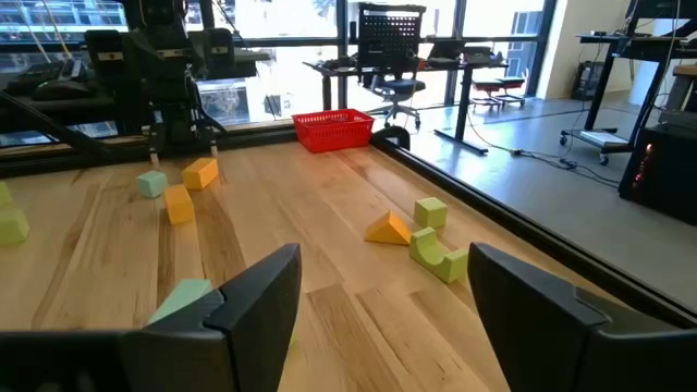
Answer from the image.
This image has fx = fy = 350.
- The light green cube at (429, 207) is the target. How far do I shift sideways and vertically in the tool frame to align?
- right by 84 mm, down by 114 mm
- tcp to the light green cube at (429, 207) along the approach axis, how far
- 319 mm
